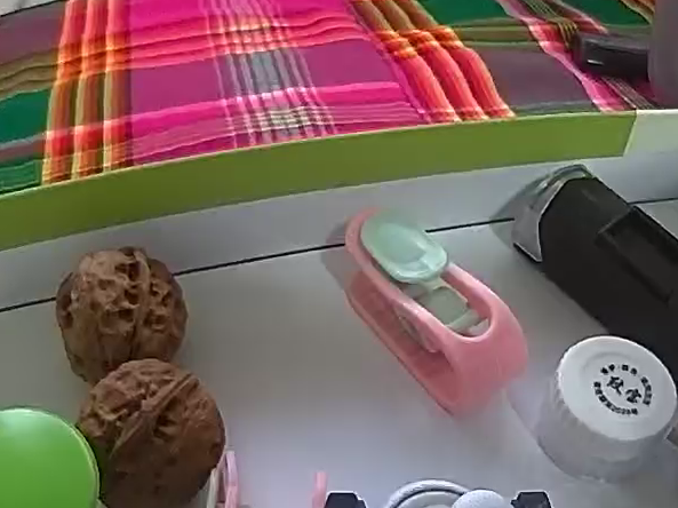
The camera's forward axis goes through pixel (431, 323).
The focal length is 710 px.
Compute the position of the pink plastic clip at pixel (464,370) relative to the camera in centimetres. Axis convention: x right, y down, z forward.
[0.6, 0.7, 14.1]
